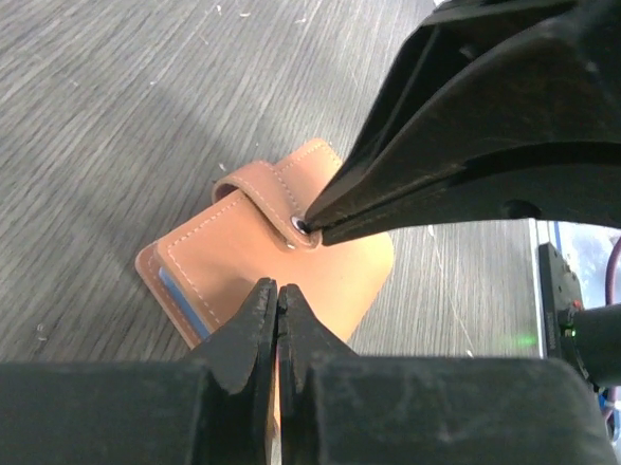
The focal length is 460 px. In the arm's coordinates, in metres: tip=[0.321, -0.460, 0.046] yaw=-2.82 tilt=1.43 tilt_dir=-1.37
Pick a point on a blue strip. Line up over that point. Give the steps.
Blue strip: at (176, 293)
Going straight down, the gripper lands at: (275, 290)
Offset right in the picture ≈ -0.028 m
Offset up in the picture ≈ -0.003 m
Picture right, in the arm's axes = (cos(yaw), sin(yaw)) = (cos(-2.82), sin(-2.82)) = (-0.949, -0.316)
Picture up, in the arm's axes = (-sin(yaw), cos(yaw)) = (0.316, -0.949)
Move = offset right × picture right + offset up × picture up = -0.028 × (-0.949, -0.316) + (-0.003) × (0.316, -0.949) = (0.026, 0.012) m
New position = tip + move = (0.321, -0.460) + (0.026, 0.012) = (0.347, -0.448) m
Distance to move = √(0.026² + 0.012²) = 0.029 m
Already lined up (within 0.02 m)? 0.029 ≥ 0.02, so no
